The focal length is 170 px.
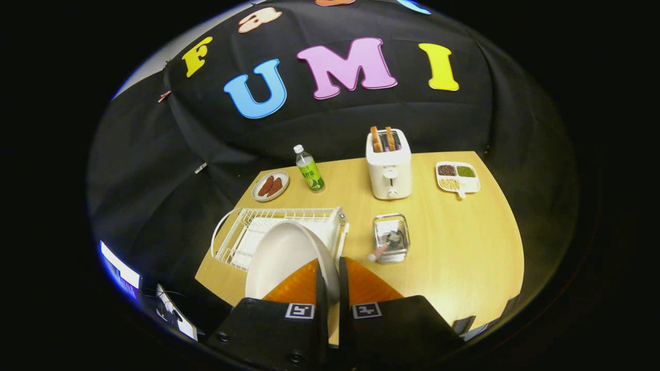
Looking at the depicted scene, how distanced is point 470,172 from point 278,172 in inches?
33.65

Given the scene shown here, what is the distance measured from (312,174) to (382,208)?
0.870 feet

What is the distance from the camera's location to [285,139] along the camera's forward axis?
78.3 centimetres

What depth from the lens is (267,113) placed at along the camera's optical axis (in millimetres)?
670

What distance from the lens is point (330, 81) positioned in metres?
0.54

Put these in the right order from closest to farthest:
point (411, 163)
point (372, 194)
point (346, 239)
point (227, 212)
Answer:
1. point (411, 163)
2. point (346, 239)
3. point (372, 194)
4. point (227, 212)

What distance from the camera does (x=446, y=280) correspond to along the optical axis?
0.27 meters

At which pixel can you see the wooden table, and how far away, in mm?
(454, 247), 325 mm

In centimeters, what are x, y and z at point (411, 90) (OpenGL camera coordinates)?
(32.0, 48.7, -52.4)

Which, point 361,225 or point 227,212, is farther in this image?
point 227,212

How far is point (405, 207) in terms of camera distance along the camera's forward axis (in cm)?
47.5

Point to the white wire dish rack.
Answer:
[242, 232]

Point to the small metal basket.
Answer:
(391, 237)

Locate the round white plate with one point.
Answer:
[281,257]

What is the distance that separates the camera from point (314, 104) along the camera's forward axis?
0.63 m

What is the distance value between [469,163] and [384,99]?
45.7 cm

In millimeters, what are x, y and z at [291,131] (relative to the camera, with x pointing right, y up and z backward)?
(-209, 337, -742)

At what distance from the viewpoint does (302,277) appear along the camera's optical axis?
0.10 meters

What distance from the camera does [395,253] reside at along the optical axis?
0.33 metres

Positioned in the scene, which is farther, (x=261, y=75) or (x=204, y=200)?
(x=204, y=200)

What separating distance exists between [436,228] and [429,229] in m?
0.02
